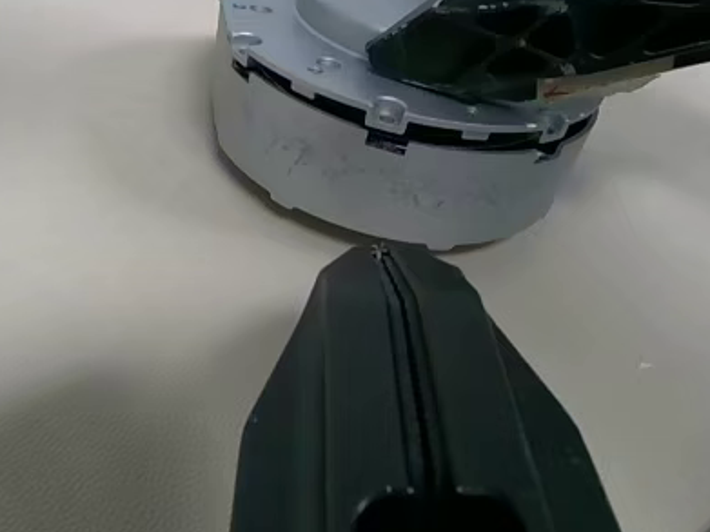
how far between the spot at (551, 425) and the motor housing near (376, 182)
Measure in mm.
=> 82
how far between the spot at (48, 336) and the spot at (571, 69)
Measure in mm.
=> 100
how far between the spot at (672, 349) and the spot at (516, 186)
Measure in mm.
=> 54
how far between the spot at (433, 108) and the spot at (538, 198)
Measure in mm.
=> 38
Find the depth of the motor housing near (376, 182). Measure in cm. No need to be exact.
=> 14
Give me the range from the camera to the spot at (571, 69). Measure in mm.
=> 121
